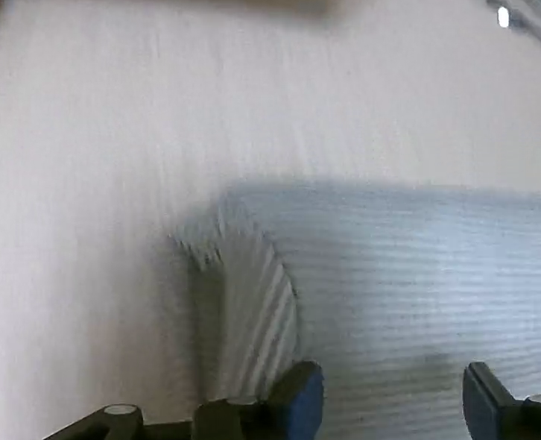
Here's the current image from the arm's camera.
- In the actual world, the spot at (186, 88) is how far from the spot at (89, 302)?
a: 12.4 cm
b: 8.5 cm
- a
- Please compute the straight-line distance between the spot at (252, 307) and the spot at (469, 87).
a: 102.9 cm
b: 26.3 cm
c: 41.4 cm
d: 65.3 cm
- b
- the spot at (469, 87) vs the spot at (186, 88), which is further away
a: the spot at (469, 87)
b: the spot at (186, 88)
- a
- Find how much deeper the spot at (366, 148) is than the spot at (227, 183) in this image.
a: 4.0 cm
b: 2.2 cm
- a
